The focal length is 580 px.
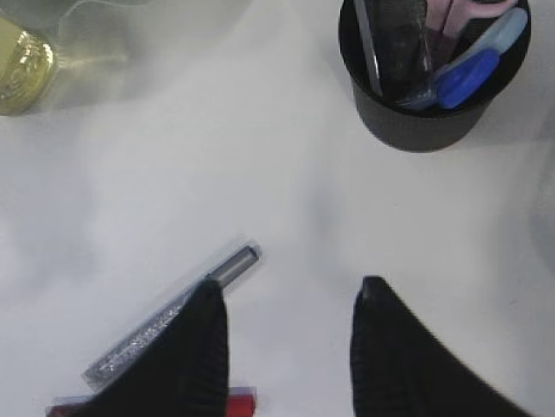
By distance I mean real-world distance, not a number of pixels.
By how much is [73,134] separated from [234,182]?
11.9 cm

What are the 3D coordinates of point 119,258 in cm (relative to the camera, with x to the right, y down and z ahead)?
(-10.3, 3.2, 38.9)

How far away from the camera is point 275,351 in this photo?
364 mm

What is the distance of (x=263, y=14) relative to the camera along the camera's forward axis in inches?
15.02

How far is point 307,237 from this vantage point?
365 mm

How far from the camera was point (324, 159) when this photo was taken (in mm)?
367

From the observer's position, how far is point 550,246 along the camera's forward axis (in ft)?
1.105

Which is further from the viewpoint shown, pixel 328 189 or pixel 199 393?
pixel 328 189

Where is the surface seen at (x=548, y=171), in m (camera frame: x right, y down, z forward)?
(0.158, -0.022, 0.339)

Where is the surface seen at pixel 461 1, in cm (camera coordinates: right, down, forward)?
(8.6, -9.6, 26.7)

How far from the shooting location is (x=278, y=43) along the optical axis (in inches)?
14.88

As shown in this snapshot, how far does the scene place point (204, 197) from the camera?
381 mm

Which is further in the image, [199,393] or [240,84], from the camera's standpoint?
[240,84]

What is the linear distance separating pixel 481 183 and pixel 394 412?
285 millimetres

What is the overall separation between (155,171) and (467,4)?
220mm

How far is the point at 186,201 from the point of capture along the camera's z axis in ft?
1.256

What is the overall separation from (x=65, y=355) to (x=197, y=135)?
0.165 meters

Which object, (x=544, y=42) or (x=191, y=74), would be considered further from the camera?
(x=191, y=74)

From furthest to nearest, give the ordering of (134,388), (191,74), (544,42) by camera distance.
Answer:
(191,74)
(544,42)
(134,388)

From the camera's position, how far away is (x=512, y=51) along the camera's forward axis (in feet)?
0.831

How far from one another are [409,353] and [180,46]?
34.1cm

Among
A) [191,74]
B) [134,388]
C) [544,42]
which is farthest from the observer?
[191,74]

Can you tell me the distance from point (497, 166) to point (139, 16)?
0.839 feet
